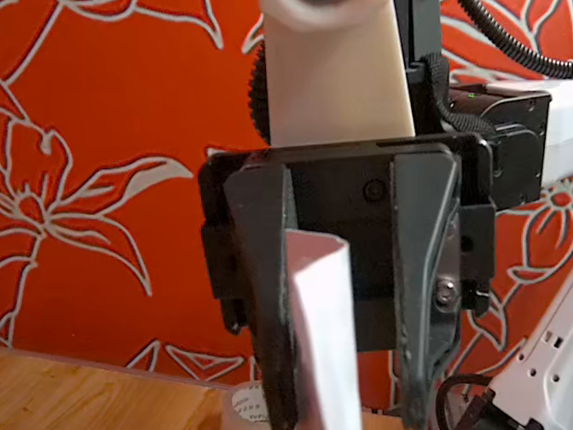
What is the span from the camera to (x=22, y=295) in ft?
2.740

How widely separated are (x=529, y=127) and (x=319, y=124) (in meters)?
0.148

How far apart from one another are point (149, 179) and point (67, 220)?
0.126 meters

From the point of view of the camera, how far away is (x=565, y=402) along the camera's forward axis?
0.392 metres

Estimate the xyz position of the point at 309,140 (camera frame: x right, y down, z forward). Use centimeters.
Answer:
(0.9, -2.3, 19.4)

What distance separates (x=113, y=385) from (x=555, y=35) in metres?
0.646

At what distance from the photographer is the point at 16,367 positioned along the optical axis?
70.8 cm

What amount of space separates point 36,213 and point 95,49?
0.219m

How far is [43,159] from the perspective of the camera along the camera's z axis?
0.790m

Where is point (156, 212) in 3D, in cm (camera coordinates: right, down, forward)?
(-16.5, 0.0, 78.7)

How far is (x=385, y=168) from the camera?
0.550 feet

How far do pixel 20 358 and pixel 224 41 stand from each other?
43.6 cm

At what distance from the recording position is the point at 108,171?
78.3 cm

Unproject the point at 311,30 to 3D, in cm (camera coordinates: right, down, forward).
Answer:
(0.9, -5.2, 18.0)

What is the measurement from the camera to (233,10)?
0.719 meters

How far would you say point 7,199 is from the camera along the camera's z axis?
80.9 cm

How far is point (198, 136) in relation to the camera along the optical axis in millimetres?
757
